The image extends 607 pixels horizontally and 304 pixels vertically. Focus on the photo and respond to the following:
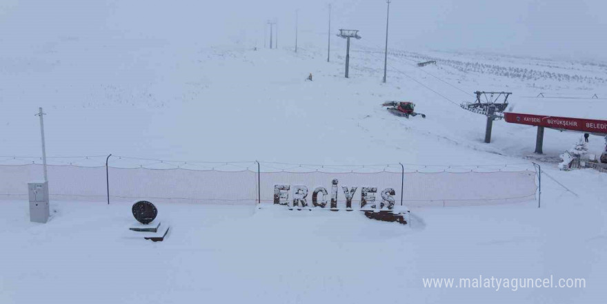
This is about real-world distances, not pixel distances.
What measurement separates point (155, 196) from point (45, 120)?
15111 millimetres

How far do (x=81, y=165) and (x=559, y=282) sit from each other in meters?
19.5

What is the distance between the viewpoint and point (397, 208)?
16156mm

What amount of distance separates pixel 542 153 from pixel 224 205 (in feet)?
84.7

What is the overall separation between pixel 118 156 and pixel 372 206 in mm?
13205

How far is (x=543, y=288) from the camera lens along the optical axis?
40.3 ft

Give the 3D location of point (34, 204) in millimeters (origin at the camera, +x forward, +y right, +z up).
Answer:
(14977, -8958, -1755)

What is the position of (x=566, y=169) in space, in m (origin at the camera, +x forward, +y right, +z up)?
(25.72, 15.03, -1.00)

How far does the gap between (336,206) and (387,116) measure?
2044cm

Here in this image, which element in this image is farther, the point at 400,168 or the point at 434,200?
the point at 400,168

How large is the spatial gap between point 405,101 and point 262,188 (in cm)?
2918

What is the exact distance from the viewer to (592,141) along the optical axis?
3584cm

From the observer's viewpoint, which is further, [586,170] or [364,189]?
[586,170]

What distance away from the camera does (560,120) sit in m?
30.9

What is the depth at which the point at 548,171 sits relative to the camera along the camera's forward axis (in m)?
24.3

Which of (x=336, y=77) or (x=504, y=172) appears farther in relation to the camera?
(x=336, y=77)

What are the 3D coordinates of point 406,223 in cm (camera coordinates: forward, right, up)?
(1594, 365, -253)

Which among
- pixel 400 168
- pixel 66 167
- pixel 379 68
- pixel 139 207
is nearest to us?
pixel 139 207

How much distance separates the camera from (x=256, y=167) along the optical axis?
21.8 metres

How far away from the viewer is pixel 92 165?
21.1 metres

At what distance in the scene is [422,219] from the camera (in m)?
16.3

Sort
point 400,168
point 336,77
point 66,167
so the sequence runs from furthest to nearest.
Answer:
point 336,77 → point 400,168 → point 66,167

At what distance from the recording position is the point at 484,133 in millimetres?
37938
